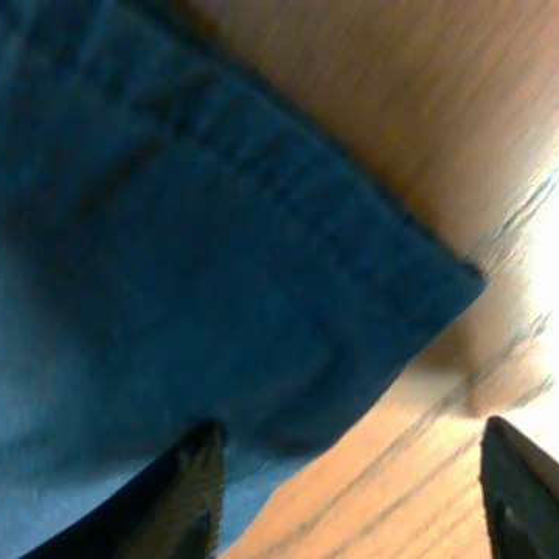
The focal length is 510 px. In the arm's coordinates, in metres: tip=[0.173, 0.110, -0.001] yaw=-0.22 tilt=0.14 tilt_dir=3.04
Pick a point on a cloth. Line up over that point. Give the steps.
Cloth: pixel (145, 272)
Going straight down, the gripper lands at: (358, 412)
Error right in the image ≈ -0.044 m
Error up in the image ≈ 0.030 m
Image right, in the arm's axes = (cos(yaw), sin(yaw)) = (cos(-0.22), sin(-0.22)) = (0.976, -0.218)
Image up, in the arm's axes = (-sin(yaw), cos(yaw)) = (0.218, 0.976)
Move = error right × image right + error up × image up = -0.044 × (0.976, -0.218) + 0.030 × (0.218, 0.976) = (-0.036, 0.039) m
New position = tip + move = (0.173, 0.110) + (-0.036, 0.039) = (0.137, 0.149) m
Distance to move = √((-0.036)² + 0.039²) = 0.053 m
Lined up before moving (within 0.02 m)? 0.053 ≥ 0.02, so no
